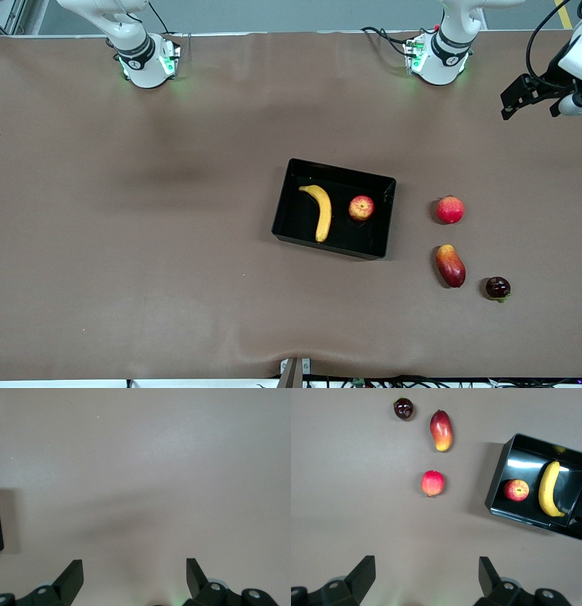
Where along the depth axis is the banana at pixel (549, 487), counting from the camera?
1) 0.17 meters
2) 0.31 meters
3) 0.09 meters
4) 0.56 meters
4)

Is the apple at pixel (516, 489) out past 0.3 meters from the camera?
1) No
2) Yes
2)

What's the z-distance of pixel (529, 568) from the camera?
1) 0.33 meters
2) 0.17 meters
3) 0.09 meters
4) 0.64 meters
4)

